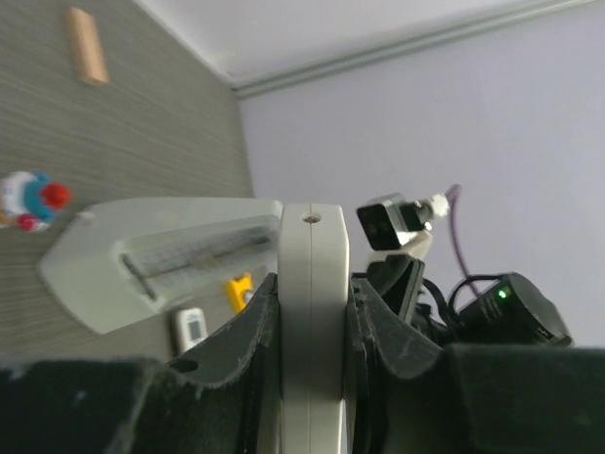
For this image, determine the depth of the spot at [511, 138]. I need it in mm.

813 millimeters

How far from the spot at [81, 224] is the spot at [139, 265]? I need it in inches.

2.9 inches

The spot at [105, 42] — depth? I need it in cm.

51.2 centimeters

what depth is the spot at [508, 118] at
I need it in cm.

81.7 centimeters

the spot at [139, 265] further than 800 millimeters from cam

No

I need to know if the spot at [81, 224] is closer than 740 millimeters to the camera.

Yes

